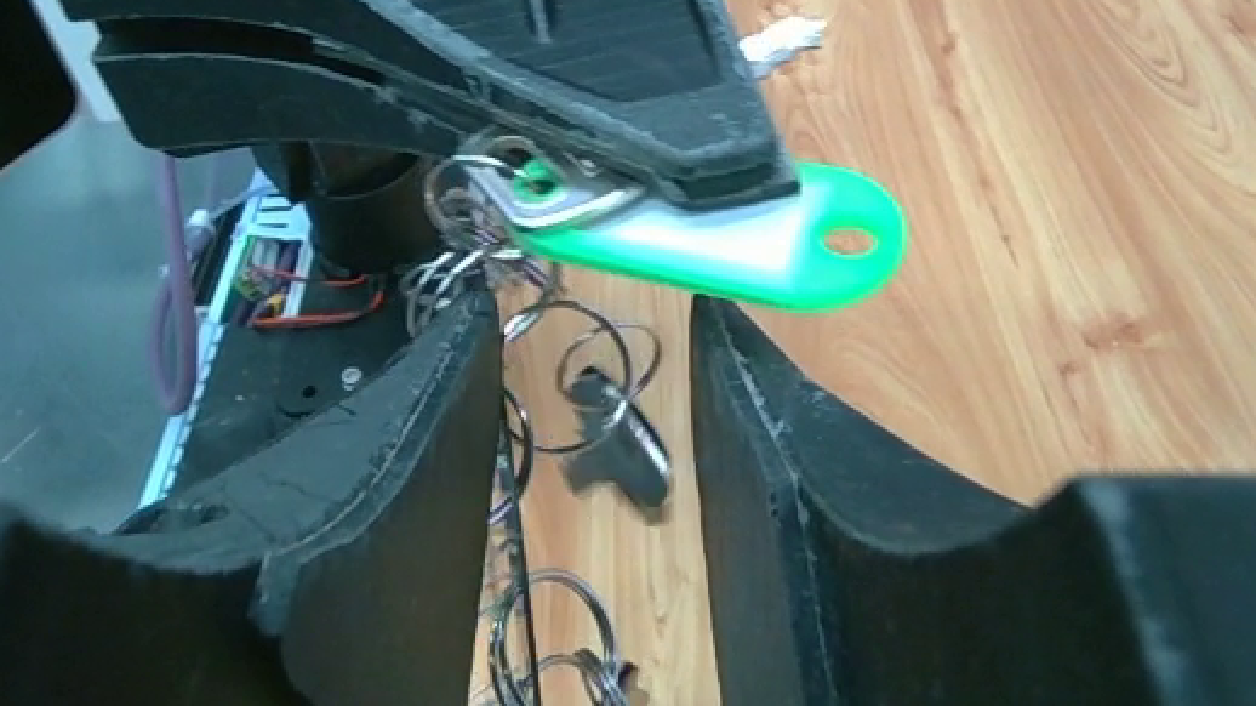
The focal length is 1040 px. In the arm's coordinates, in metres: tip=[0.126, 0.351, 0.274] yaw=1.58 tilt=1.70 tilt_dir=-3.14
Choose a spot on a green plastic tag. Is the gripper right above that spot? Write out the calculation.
Green plastic tag: pixel (801, 253)
Spot straight below the gripper: (559, 326)
Offset right in the image: about 0.031 m
Offset up in the image: about -0.014 m (as if seen from straight overhead; perspective puts the point's pixel above the landing spot)
Image right, in the arm's axes = (cos(yaw), sin(yaw)) = (cos(1.58), sin(1.58)) = (-0.009, 1.000)
Image up, in the arm's axes = (-sin(yaw), cos(yaw)) = (-1.000, -0.009)
Move = offset right * image right + offset up * image up = 0.031 * (-0.009, 1.000) + (-0.014) * (-1.000, -0.009) = (0.014, 0.031) m
Target = tip + move = (0.126, 0.351) + (0.014, 0.031) = (0.140, 0.382) m
Distance to move = sqrt(0.014^2 + 0.031^2) = 0.034 m
Lined up (within 0.02 m)? 0.034 >= 0.02, so no
